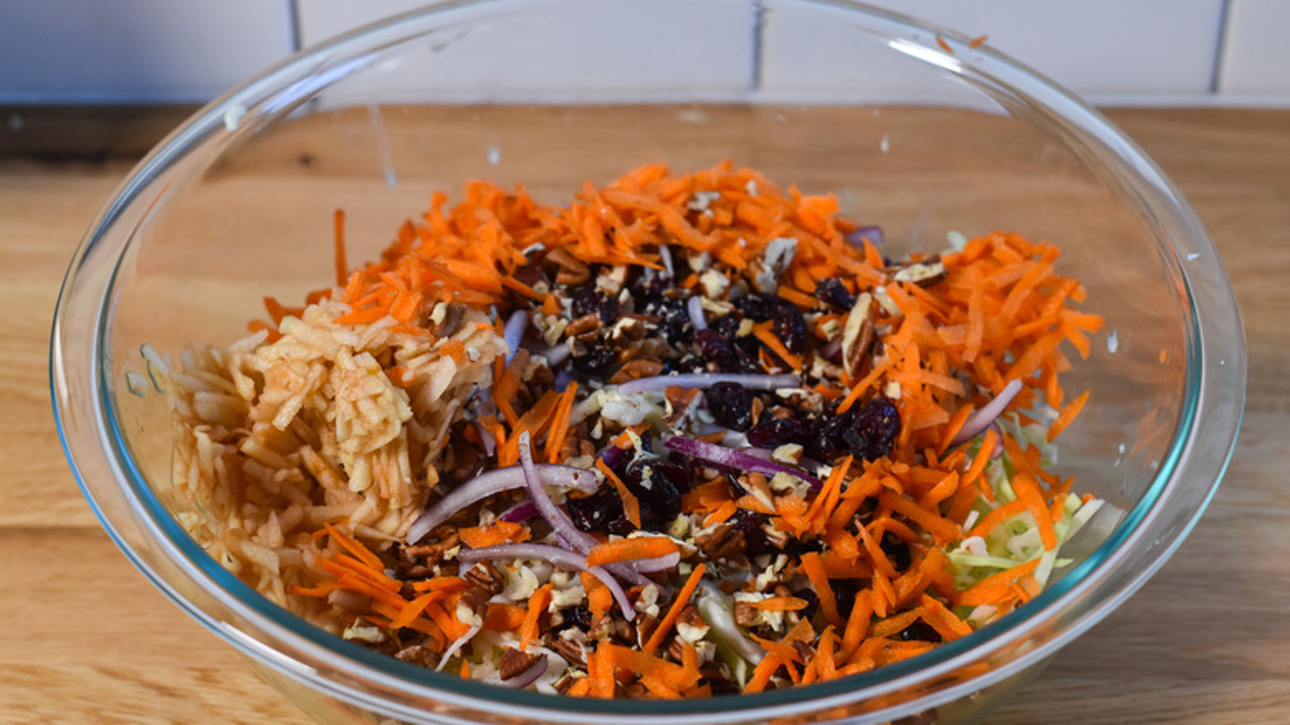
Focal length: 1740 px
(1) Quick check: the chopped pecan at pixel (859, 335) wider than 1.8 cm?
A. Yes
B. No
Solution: B. No
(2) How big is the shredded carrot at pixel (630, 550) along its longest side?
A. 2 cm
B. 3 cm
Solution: A. 2 cm
